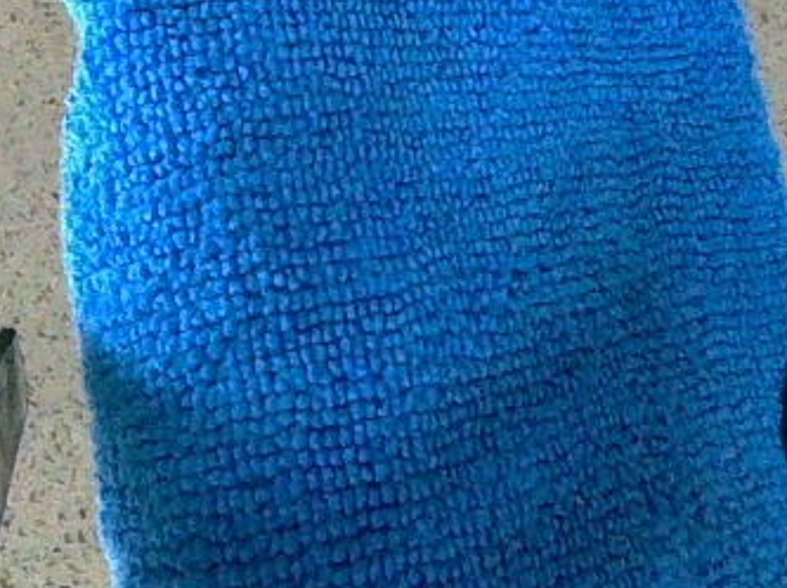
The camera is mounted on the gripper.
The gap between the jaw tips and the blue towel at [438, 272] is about 12mm.
